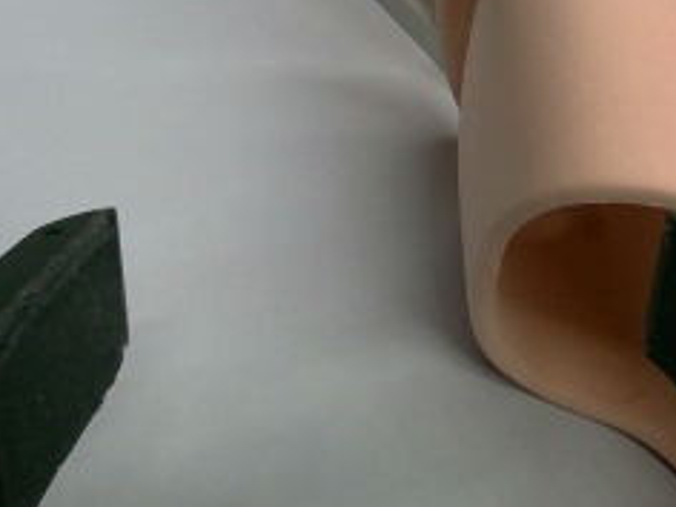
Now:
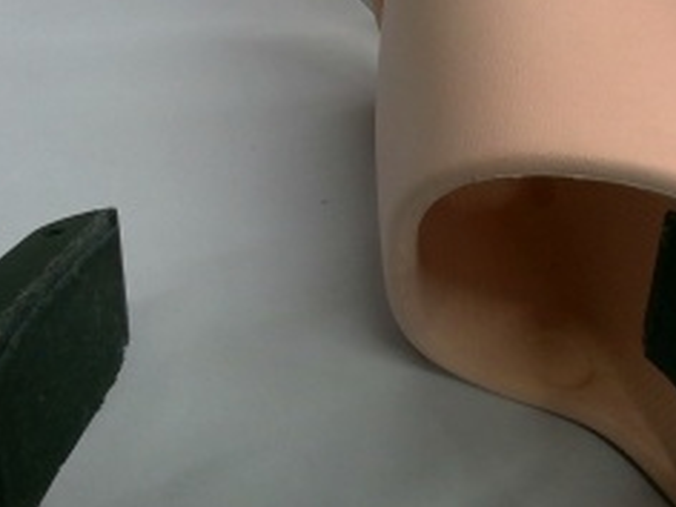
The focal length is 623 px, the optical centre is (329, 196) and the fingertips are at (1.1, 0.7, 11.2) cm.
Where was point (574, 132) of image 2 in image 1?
[651, 168]
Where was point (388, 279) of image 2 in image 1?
[467, 292]
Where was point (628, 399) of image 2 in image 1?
[672, 415]
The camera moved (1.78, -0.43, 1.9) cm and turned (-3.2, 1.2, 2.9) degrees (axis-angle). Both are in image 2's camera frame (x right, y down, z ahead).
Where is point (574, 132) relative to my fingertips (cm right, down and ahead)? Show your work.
Match in image 1: (651, 168)
Lens distortion: small
Corrected for the turn = (651, 168) rotated by (3.2, -1.2, -2.9) degrees = (633, 118)
Shift in x = 633 - 574 = 59 px
Pixels from centre = 633 - 329 = 304 px
Depth = (focal length · move right - pixels from centre · move ahead) / shift = (623 · 1.78 - 304 · 1.9) / 59 = (1108.94 - 577.6) / 59 = 531.34 / 59 = 9.0 cm
Right of the camera = (x - centre x) · depth / focal length = (574 - 329) · 9.0 / 623 = 3.5 cm
Down from the camera = (y - centre y) · depth / focal length = (132 - 196) · 9.0 / 623 = -0.9 cm
Offset = (right, down, depth) - fingertips = (3.5, -0.9, 9.0) - (1.1, 0.7, 11.2) = (2.4, -1.6, -2.2) cm
If I closed now, would that point be between the fingertips? no
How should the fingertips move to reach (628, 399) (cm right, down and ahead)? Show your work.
Match in image 1: (672, 415)
Lens distortion: small
Corrected for the turn = (672, 415) rotated by (3.2, -1.2, -2.9) degrees = (659, 358)
Shift in y = 358 - 399 = -41 px
Pixels from centre = 358 - 196 = 162 px
Depth = (focal length · move down - pixels from centre · move ahead) / shift = (623 · (-0.43) - 162 · 1.9) / (-41) = (-267.89 - 307.8) / (-41) = -575.69 / (-41) = 14.0 cm
Right of the camera = (x - centre x) · depth / focal length = (628 - 329) · 14.0 / 623 = 6.7 cm
Down from the camera = (y - centre y) · depth / focal length = (399 - 196) · 14.0 / 623 = 4.6 cm
Offset = (right, down, depth) - fingertips = (6.7, 4.6, 14.0) - (1.1, 0.7, 11.2) = (5.6, 3.9, 2.8) cm
If I closed now, would that point be between the fingertips? no
